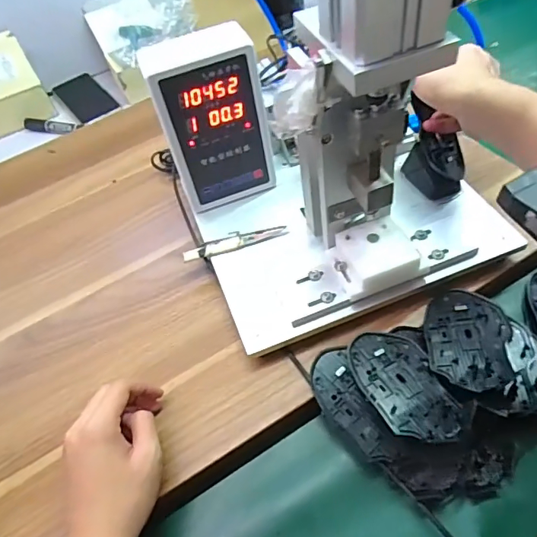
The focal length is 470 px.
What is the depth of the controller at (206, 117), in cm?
51.1
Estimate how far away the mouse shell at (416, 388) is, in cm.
40.3
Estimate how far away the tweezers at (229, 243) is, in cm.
52.1
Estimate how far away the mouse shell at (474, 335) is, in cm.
42.9
